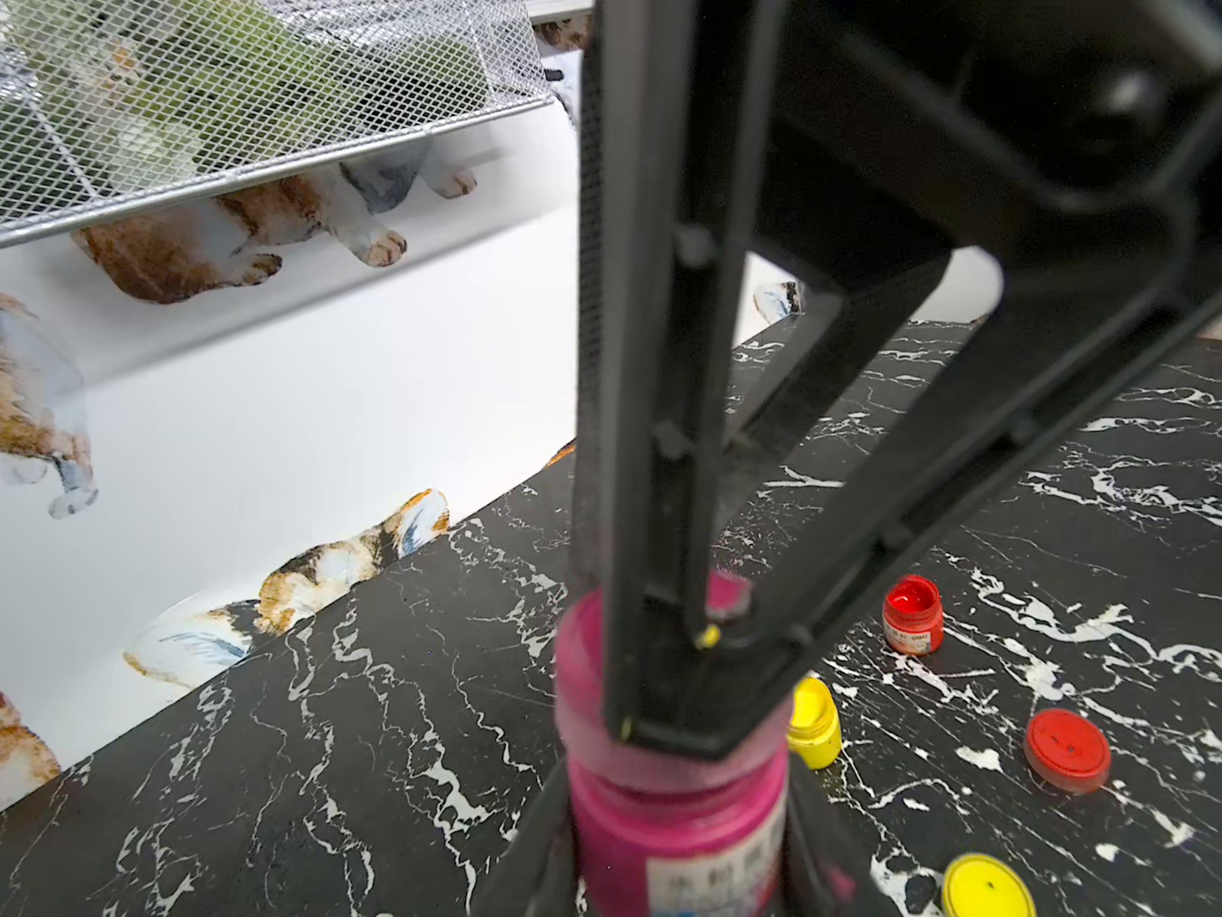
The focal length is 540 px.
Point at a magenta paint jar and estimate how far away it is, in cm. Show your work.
Location: (681, 833)
Endpoints: (566, 766), (787, 780)
Size in pixels = sqrt((787 - 566)**2 + (780 - 766)**2) = 221 px
Physical size ~ 3.0 cm
Depth = focal length * physical size / size in pixels = 540 * 3.0 / 221 = 7.3 cm
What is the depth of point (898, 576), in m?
0.058
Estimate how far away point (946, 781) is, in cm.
26.5
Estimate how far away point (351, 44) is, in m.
0.389
